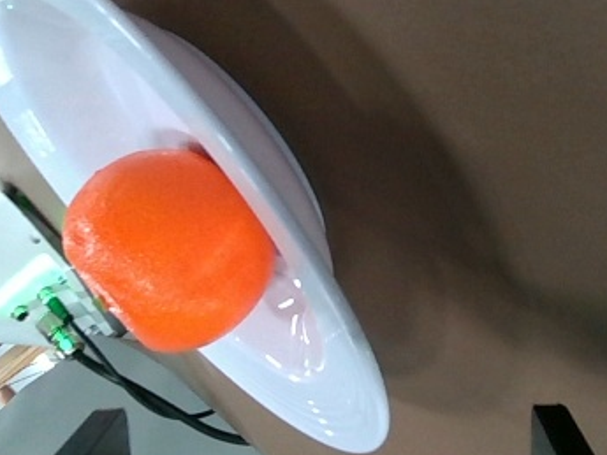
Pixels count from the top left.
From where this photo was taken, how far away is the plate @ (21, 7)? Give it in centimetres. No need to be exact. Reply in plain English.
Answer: Roughly 22 cm.
